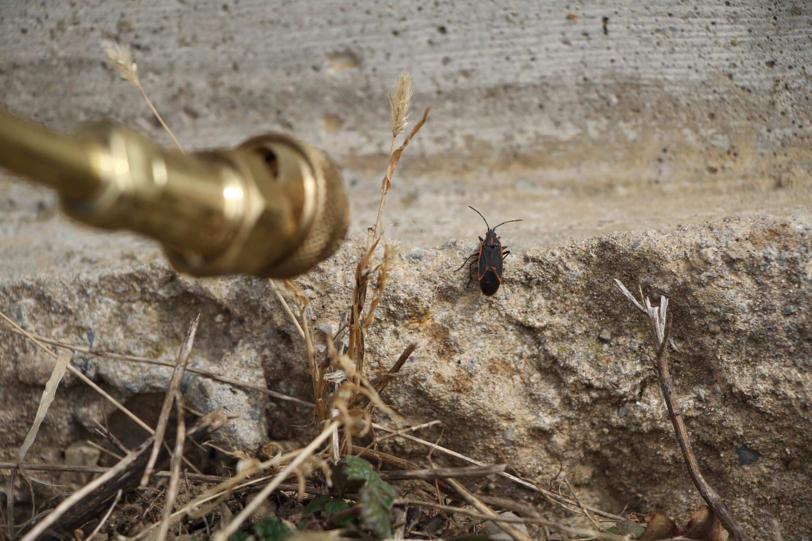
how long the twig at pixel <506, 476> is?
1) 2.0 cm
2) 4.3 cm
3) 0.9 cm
2
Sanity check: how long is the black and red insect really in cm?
1.4 cm
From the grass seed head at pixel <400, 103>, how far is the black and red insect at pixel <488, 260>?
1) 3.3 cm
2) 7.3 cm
1
